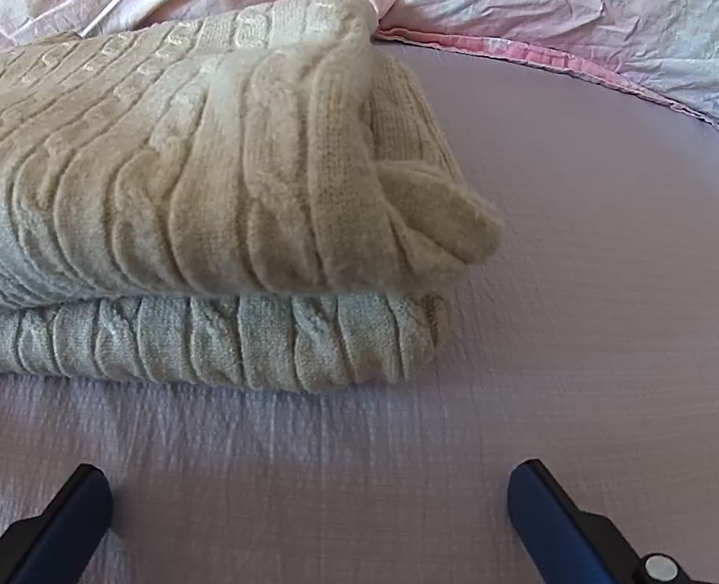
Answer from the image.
1. If I'm looking through this camera, how far away is point [61, 522]?
Options: 76 mm | 149 mm
76 mm
2. Work out which of the sheet near [664, 297] and point [710, 242] is closer to the camera.
Options: point [710, 242] | the sheet near [664, 297]
the sheet near [664, 297]
3. Which lies at a shorter distance from the camera: point [196, 208] or point [214, 327]?
Options: point [214, 327] | point [196, 208]
point [196, 208]
